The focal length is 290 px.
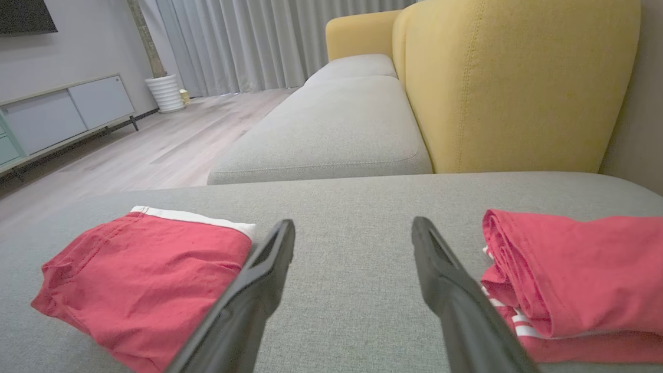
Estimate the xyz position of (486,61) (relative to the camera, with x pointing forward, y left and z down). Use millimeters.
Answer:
(487, -263, -212)

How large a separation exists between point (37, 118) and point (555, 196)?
110.73 inches

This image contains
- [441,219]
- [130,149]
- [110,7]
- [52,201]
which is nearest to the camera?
[441,219]

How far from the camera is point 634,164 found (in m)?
0.47

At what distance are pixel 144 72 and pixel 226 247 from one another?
12.508 ft

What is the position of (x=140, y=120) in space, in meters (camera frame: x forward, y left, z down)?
(3.225, 2.029, -0.697)

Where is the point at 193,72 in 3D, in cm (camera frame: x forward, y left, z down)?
(400.8, 181.9, -149.4)

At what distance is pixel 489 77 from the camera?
494mm

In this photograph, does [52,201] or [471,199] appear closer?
[471,199]

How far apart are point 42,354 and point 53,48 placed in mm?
3211

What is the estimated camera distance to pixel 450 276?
0.258ft

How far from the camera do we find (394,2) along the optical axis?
330.5 cm

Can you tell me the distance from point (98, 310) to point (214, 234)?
4.63 inches

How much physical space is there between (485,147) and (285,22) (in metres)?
3.61

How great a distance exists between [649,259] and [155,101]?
13.442ft

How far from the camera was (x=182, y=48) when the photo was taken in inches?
152.23

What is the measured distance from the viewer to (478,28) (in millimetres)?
483

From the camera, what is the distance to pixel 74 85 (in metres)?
2.22

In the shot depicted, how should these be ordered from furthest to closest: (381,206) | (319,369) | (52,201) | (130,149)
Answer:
(130,149), (52,201), (381,206), (319,369)

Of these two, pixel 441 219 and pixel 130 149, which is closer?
pixel 441 219

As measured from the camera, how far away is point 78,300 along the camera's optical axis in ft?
0.81

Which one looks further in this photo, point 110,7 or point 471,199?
point 110,7

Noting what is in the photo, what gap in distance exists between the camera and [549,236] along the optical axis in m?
0.23
